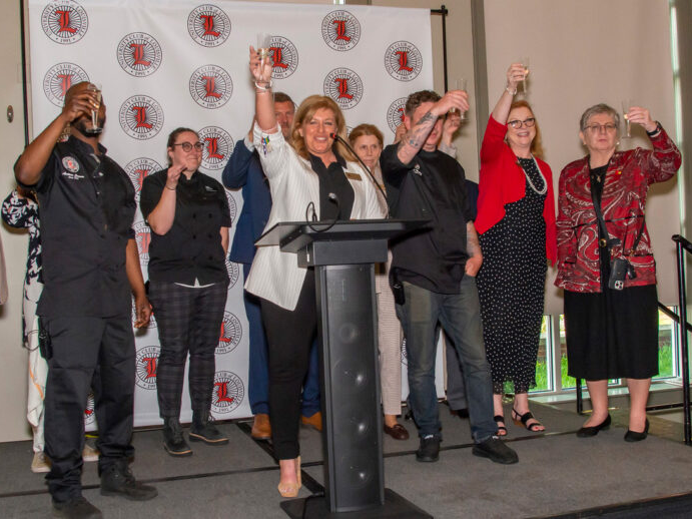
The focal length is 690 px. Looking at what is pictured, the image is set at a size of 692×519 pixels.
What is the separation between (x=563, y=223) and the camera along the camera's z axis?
12.2 ft

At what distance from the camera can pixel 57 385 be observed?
2497 mm

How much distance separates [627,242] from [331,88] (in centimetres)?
193

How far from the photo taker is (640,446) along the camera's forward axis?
3339 millimetres

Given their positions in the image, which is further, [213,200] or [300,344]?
[213,200]

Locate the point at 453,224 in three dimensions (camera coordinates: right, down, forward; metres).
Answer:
(0.48, -0.16, 3.12)

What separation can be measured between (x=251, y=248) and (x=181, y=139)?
0.71 meters

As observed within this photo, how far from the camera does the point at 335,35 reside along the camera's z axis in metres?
4.25

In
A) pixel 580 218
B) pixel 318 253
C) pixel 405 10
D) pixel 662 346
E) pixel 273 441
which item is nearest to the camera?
pixel 318 253

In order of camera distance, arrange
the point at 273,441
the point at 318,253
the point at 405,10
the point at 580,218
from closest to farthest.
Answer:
the point at 318,253 → the point at 273,441 → the point at 580,218 → the point at 405,10

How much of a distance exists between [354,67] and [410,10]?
0.52 m

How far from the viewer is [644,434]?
11.3 feet

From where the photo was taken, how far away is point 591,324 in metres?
3.61

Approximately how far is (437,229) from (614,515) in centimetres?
133

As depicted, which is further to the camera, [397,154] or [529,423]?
[529,423]

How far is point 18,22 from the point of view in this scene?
404 centimetres

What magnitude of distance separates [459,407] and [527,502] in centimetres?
150

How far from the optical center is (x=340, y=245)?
87.4 inches

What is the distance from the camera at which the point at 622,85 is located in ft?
17.2

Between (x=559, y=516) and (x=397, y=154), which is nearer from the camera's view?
(x=559, y=516)

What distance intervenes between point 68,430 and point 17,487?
75 cm

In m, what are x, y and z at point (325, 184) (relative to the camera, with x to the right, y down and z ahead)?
(-0.07, -0.28, 2.58)

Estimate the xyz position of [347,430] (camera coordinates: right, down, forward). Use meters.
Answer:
(0.00, 0.55, 2.21)
